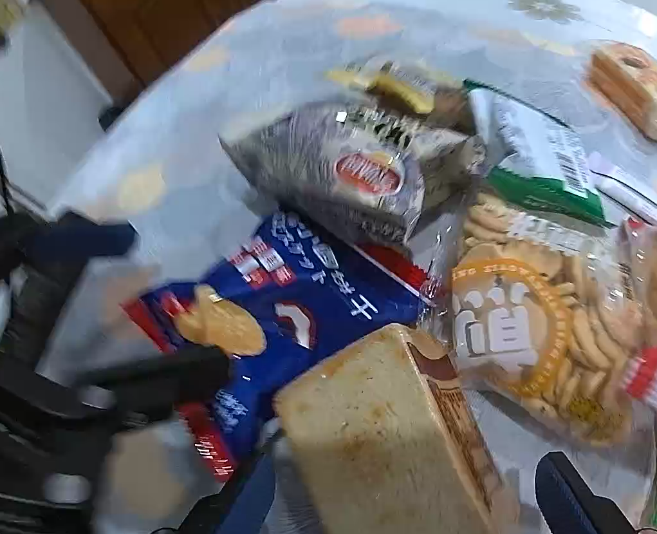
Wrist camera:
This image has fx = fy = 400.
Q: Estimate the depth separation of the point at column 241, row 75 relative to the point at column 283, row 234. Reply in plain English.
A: 0.121 m behind.
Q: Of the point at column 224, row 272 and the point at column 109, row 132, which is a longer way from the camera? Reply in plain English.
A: It's the point at column 109, row 132.
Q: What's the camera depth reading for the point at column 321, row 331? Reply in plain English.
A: It's about 0.143 m away.
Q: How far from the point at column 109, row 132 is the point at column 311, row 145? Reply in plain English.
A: About 0.268 m.
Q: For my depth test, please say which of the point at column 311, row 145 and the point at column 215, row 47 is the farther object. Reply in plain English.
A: The farther one is the point at column 215, row 47.
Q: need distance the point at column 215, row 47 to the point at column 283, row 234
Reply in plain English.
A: Roughly 0.279 m in a straight line.
